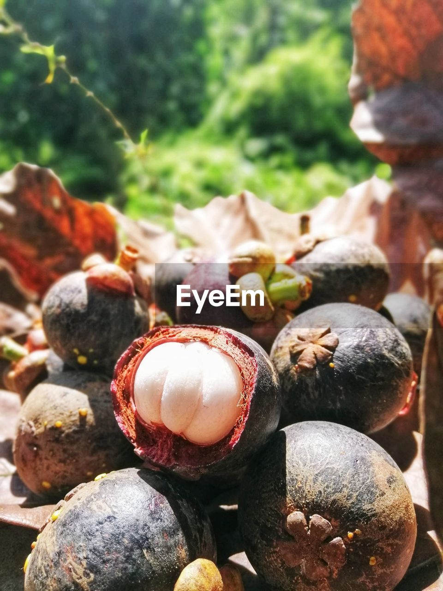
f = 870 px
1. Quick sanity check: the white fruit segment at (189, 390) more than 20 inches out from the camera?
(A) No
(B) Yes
A
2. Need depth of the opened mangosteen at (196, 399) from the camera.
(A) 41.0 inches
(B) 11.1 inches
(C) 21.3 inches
B
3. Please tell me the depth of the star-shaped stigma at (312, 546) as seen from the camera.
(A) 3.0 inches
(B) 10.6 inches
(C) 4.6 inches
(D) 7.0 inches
B
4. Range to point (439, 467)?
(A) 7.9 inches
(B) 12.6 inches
B
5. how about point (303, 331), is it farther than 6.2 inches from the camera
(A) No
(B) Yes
B
